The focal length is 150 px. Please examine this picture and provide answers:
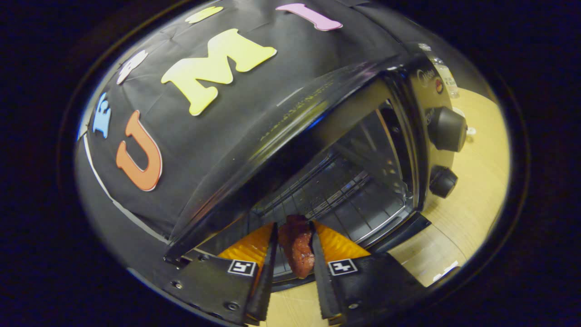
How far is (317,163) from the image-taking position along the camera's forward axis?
0.286 meters

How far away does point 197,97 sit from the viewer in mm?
334

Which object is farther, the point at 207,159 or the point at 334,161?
the point at 207,159

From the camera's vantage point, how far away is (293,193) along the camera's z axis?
0.277 m

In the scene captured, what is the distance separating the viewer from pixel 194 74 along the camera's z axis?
29.7 cm

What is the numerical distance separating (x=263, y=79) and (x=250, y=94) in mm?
70

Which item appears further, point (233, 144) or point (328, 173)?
point (233, 144)

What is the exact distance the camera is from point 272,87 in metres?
0.376

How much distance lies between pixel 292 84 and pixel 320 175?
329 millimetres

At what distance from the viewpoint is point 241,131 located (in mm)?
402

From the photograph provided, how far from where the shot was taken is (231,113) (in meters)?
0.379

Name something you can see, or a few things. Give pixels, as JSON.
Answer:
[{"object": "wire rack", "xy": [327, 190]}, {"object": "food", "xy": [298, 250]}]

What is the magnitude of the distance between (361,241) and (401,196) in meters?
0.076

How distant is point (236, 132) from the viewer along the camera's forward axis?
15.76 inches

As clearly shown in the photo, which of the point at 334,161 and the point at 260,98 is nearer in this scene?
the point at 334,161

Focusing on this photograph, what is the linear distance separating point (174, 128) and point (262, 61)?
37.8 cm

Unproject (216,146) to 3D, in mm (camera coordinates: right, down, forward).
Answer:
(-238, -68, 399)

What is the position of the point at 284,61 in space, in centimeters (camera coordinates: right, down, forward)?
(-3.1, -38.3, 34.5)
